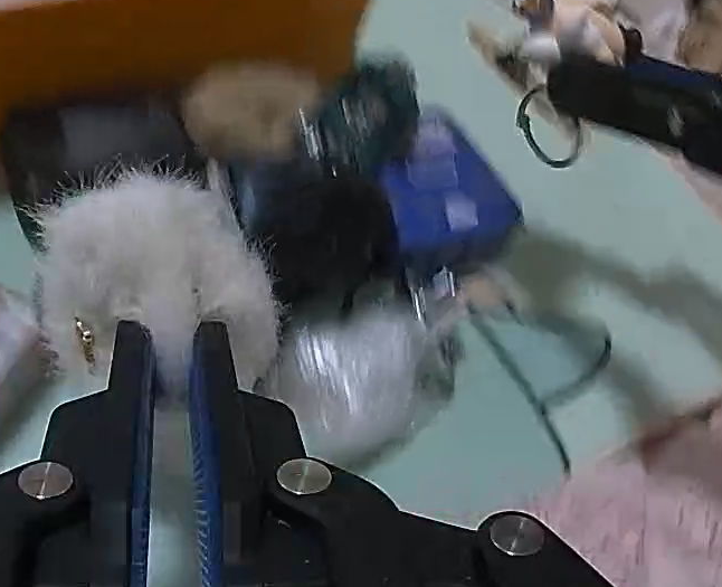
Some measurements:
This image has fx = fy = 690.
How far off is the spot at (37, 578) from the spot at (97, 420)?
A: 1 cm
B: 3 cm
=> B: 3 cm
From where this photo was taken, how far away is the spot at (370, 148)?
A: 21 cm
B: 40 cm
=> A: 21 cm
Which has the larger depth value, the spot at (510, 267) or the spot at (379, 0)?
A: the spot at (379, 0)
B: the spot at (510, 267)
=> A: the spot at (379, 0)
In this picture, how far from the camera is the spot at (97, 420)?
A: 26 cm
B: 9 cm
C: 15 cm
=> B: 9 cm
